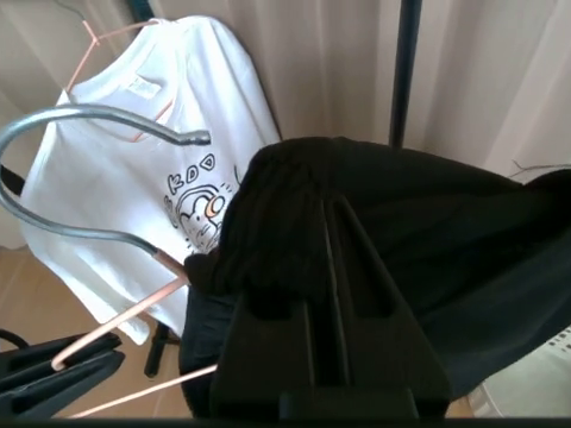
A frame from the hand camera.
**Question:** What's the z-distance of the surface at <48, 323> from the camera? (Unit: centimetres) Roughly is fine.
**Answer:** Roughly 145 centimetres.

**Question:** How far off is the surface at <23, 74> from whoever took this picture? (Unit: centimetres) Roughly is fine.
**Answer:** Around 90 centimetres.

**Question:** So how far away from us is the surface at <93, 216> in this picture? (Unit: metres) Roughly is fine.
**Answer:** Around 0.66 metres.

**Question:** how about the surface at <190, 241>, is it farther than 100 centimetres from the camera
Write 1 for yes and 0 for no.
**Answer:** 0

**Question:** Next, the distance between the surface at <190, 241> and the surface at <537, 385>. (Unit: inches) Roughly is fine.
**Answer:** Roughly 44 inches.

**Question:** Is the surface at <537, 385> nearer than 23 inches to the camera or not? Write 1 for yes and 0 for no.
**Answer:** 0

